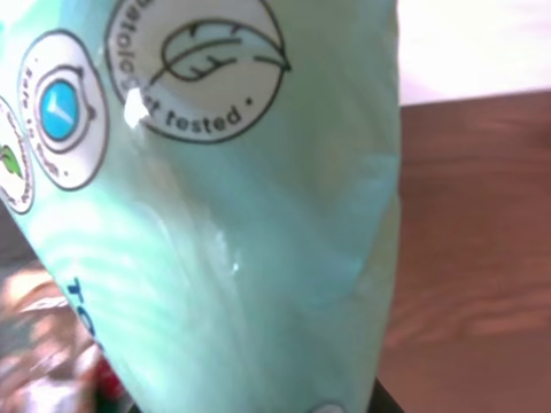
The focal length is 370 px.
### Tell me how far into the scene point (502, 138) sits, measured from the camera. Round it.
It's 0.57 m away.

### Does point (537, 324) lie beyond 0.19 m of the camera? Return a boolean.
True

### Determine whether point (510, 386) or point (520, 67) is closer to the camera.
Point (510, 386), it seems.

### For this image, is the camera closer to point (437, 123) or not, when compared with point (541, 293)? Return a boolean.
False

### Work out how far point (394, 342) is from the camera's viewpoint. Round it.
The camera is 0.45 m from point (394, 342).

